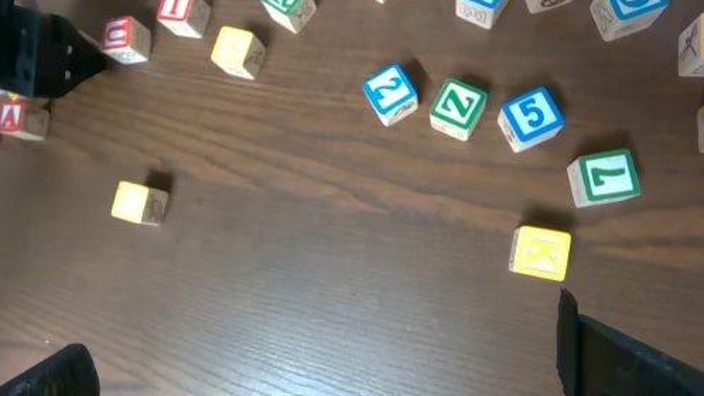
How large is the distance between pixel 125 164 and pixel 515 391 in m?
0.371

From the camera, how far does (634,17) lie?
12.27 inches

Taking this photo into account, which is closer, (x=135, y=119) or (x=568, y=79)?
(x=568, y=79)

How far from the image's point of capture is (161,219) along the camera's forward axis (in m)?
0.391

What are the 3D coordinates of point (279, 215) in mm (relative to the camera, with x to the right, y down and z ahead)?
(-60, 14, 372)

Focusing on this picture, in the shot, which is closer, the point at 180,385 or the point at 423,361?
the point at 423,361

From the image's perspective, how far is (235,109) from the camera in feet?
1.288

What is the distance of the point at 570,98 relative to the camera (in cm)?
34.1

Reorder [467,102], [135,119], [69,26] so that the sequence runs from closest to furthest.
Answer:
[467,102], [69,26], [135,119]

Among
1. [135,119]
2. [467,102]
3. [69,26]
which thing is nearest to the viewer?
[467,102]

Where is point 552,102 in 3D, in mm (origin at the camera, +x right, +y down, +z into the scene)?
(131, -63, 313)

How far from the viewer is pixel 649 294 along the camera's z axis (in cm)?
31.6

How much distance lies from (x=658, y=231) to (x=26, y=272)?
528 millimetres

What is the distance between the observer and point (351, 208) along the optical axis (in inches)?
14.23

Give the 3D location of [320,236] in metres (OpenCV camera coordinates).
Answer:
(-0.026, 0.031, 0.363)

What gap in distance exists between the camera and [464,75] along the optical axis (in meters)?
0.358

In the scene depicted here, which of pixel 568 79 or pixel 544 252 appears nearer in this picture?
pixel 544 252

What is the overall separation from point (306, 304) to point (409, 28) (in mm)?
234

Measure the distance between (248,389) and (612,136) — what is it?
32.8cm

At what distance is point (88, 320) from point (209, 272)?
0.427 ft

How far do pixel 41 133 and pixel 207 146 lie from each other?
0.600 feet

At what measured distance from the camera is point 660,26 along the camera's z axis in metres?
0.337

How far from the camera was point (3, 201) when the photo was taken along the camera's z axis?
1.417ft
